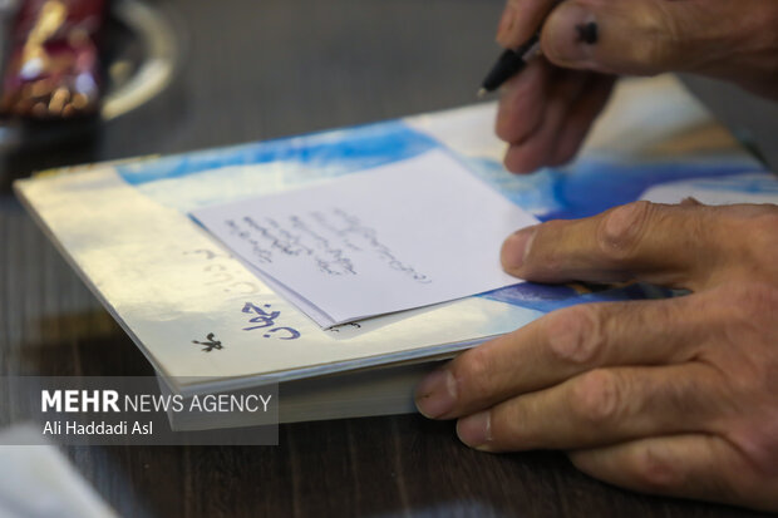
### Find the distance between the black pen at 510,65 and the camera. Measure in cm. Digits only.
52.8

